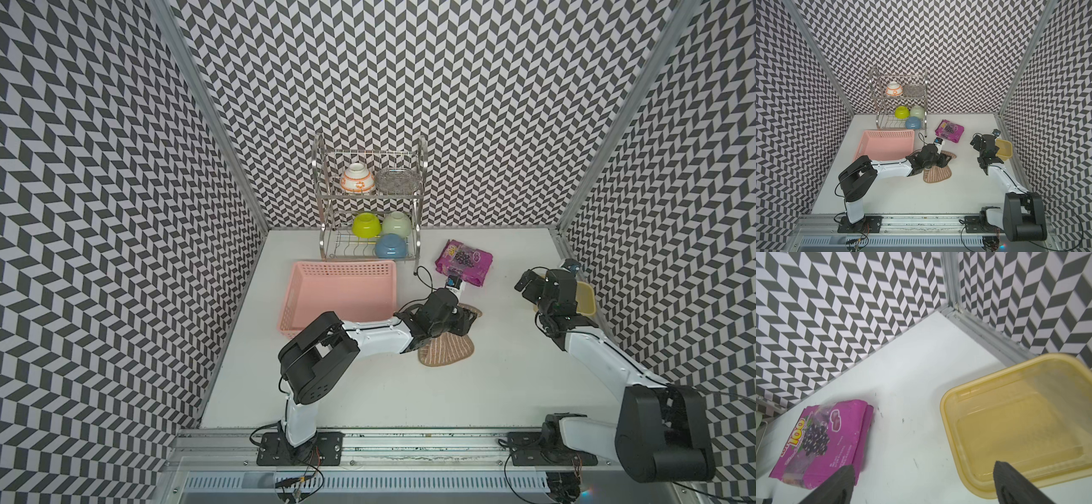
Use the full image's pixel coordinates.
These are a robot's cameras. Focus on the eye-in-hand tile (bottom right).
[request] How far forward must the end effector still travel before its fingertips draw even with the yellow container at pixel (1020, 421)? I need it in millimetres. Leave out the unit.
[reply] 106
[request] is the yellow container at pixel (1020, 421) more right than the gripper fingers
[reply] Yep.
